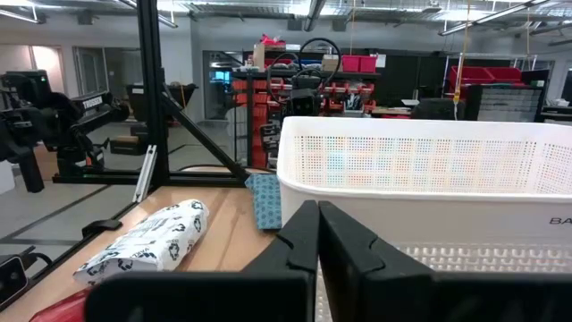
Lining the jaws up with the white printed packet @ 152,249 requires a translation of 18.4 cm to the left and 17.8 cm down.
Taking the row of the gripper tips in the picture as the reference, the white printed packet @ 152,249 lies below it.
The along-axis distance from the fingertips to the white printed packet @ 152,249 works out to 21.1 cm.
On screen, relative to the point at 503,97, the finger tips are lower.
